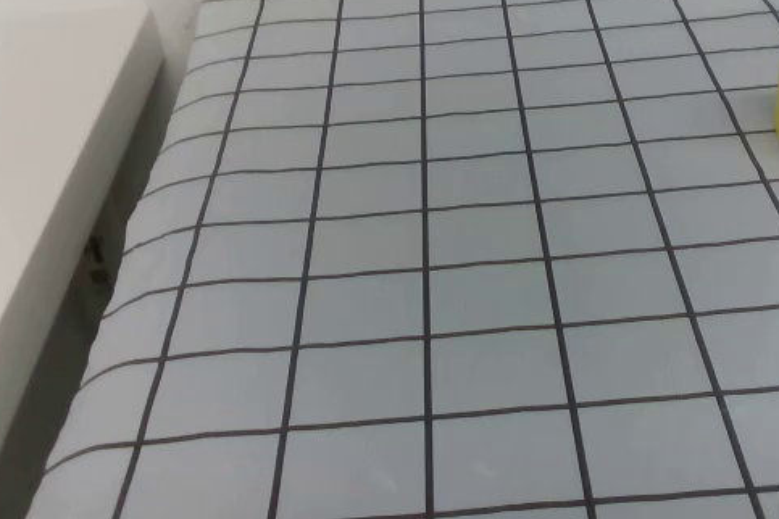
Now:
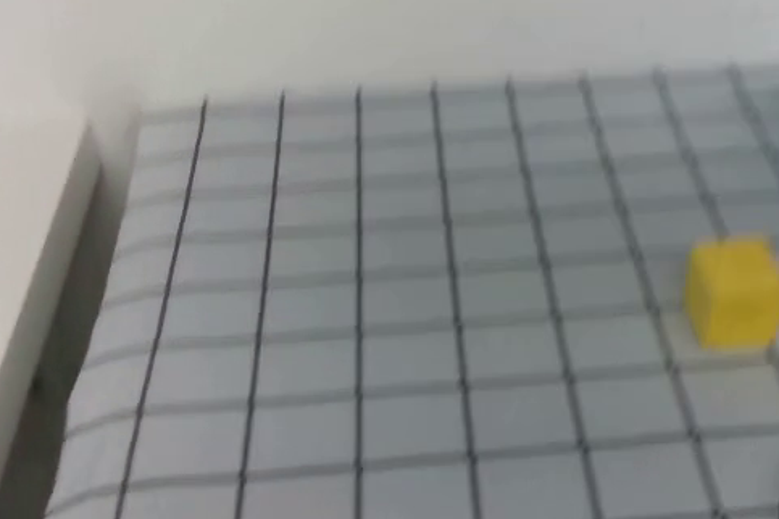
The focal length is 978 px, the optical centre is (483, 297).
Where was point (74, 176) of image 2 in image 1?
[134, 60]
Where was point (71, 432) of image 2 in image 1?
[126, 251]
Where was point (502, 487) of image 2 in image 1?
[582, 284]
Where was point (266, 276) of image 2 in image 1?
[326, 123]
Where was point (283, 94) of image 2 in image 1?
out of view
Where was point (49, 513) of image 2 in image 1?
[102, 317]
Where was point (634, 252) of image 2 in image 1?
[717, 88]
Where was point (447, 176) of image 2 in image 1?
[514, 36]
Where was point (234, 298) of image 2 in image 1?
[294, 139]
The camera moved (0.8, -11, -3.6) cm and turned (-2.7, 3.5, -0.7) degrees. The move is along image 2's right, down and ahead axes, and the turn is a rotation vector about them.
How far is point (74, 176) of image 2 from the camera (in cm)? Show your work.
Match in image 1: (134, 60)
Lens distortion: small
Without the rotation = (134, 60) rotated by (2.7, -3.5, 0.7) degrees = (63, -1)
Parallax in y = -1 - 176 = -177 px
Pixels from centre = -1 - 297 = -298 px
Depth = (focal length · move down - pixels from centre · move ahead) / parallax = (978 · (-11) - (-298) · (-3.6)) / (-177) = (-10758 - 1072.8) / (-177) = -11830.8 / (-177) = 66.8 cm
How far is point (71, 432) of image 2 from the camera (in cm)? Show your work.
Match in image 1: (126, 251)
Lens distortion: small
Without the rotation = (126, 251) rotated by (2.7, -3.5, 0.7) degrees = (56, 198)
Parallax in y = 198 - 432 = -234 px
Pixels from centre = 198 - 297 = -99 px
Depth = (focal length · move down - pixels from centre · move ahead) / parallax = (978 · (-11) - (-99) · (-3.6)) / (-234) = (-10758 - 356.4) / (-234) = -11114.4 / (-234) = 47.5 cm
